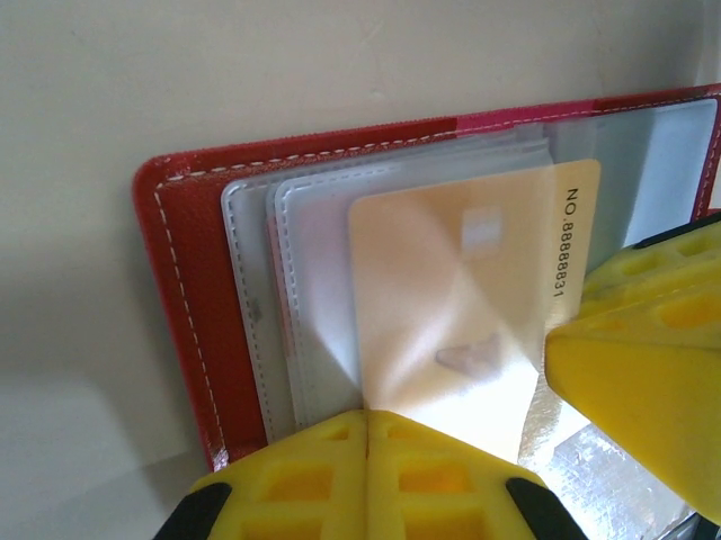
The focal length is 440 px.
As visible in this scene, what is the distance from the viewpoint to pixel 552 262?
97mm

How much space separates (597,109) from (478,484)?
9.2 cm

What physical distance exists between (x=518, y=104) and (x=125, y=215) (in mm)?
82

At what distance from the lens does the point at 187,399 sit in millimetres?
81

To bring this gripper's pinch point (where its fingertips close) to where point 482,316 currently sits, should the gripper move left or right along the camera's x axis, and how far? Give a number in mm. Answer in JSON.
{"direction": "right", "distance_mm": 25}

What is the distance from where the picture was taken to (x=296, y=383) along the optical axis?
8.2 cm

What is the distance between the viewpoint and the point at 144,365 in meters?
0.076

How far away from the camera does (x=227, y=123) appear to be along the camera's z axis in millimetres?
70

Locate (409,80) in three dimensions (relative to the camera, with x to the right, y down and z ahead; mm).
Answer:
(9, -36, 83)

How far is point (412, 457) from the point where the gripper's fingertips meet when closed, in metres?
0.025

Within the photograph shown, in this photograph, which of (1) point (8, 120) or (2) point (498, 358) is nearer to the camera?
(1) point (8, 120)

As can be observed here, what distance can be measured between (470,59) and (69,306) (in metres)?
0.084

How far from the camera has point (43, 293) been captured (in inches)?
2.56

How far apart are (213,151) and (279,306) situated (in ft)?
0.089

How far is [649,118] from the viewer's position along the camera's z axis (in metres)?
0.110

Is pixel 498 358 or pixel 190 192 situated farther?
pixel 498 358

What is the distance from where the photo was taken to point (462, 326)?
0.094 metres

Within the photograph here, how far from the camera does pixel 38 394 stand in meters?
0.069

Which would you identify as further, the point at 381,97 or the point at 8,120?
the point at 381,97

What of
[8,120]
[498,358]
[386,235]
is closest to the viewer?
[8,120]

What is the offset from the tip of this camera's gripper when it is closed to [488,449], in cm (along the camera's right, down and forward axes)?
(3.2, 1.2, 2.2)

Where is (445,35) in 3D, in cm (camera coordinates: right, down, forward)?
(1.6, -4.5, 8.4)

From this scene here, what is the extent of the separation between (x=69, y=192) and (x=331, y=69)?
0.148 ft

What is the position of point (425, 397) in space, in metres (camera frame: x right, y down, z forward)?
(0.014, 0.028, 0.097)

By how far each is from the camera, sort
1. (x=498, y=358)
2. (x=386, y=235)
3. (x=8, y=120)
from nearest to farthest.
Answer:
(x=8, y=120) → (x=386, y=235) → (x=498, y=358)

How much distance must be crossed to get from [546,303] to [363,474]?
6.1 centimetres

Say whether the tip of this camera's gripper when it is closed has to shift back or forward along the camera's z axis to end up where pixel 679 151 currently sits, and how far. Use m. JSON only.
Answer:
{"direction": "forward", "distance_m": 0.026}
